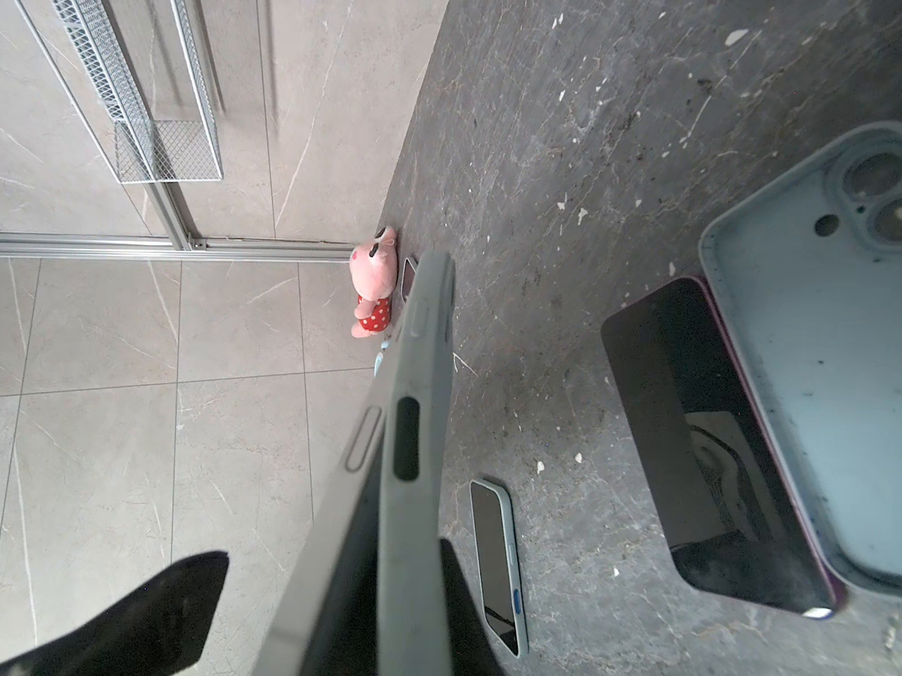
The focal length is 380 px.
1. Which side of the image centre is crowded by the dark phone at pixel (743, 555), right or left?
right
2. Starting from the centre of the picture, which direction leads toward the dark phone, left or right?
right
